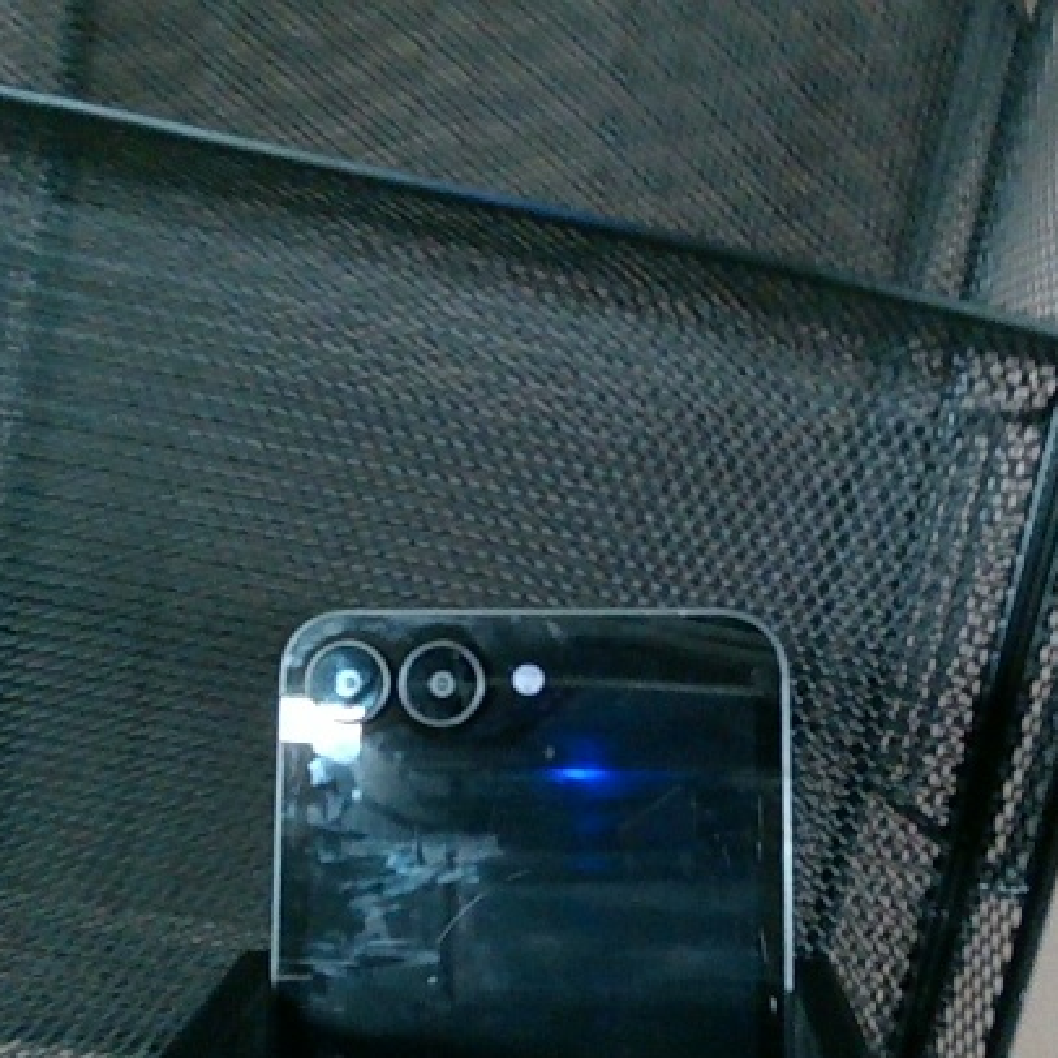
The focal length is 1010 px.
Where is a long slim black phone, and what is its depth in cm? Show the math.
Location: (532, 806)
Edge pixels: (274, 908), (785, 908)
Apparent span = 785 - 274 = 511 px
True span ≈ 7.3 cm
Distance from the camera = focal length * true span / apparent span = 1010 * 7.3 / 511 = 14.4 cm
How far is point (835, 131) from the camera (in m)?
0.279
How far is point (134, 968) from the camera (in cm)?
29.4
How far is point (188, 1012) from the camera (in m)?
0.295
